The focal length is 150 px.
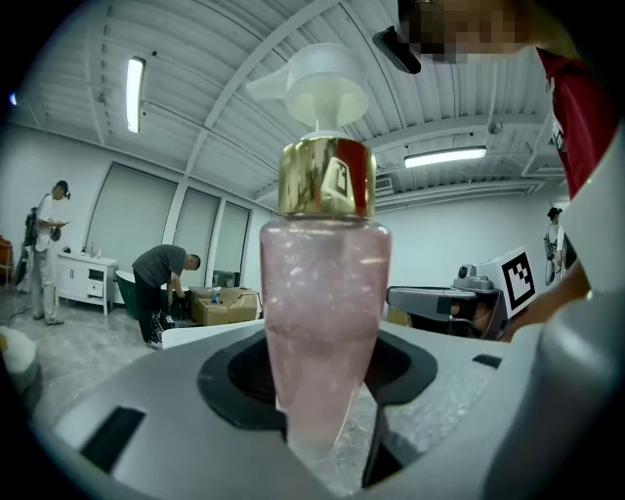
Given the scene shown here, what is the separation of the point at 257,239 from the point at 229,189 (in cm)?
146.0

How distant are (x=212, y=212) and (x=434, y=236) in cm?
498.8

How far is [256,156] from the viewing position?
2053 mm

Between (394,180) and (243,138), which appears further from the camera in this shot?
(394,180)

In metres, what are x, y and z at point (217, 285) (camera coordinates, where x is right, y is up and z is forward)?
(-2.317, -0.883, 3.111)

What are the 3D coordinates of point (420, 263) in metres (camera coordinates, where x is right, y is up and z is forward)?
(2.191, -0.299, 2.669)

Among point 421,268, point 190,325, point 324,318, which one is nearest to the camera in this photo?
point 324,318

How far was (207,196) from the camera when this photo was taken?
295.9 cm

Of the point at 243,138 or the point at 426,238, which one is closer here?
the point at 243,138

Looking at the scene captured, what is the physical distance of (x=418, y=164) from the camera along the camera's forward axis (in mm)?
1680

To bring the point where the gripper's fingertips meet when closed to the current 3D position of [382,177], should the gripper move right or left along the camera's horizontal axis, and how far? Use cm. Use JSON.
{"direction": "right", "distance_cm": 131.1}

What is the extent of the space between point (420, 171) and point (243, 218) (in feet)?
14.003

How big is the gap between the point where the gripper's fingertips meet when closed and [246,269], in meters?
3.885

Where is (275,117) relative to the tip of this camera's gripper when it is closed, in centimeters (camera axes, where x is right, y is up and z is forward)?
(-52.5, 182.2, 146.0)

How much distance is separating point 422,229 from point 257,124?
3.568 metres

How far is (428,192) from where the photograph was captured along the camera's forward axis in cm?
235.6

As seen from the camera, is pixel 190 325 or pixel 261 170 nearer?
pixel 190 325

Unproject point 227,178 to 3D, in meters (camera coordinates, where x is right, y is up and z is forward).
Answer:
(-2.006, 1.627, 2.926)

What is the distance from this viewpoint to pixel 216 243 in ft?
9.919

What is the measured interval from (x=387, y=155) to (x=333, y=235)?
2.826 metres

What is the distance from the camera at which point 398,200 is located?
9.010ft

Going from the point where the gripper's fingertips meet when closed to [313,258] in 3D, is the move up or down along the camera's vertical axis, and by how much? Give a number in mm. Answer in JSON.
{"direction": "up", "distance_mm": 50}

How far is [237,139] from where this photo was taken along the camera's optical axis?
6.205ft

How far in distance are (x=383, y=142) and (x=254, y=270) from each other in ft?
12.690

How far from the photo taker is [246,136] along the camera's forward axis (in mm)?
1852

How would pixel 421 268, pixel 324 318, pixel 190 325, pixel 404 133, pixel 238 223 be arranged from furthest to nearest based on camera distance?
1. pixel 238 223
2. pixel 421 268
3. pixel 190 325
4. pixel 404 133
5. pixel 324 318

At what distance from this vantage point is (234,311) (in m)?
1.861
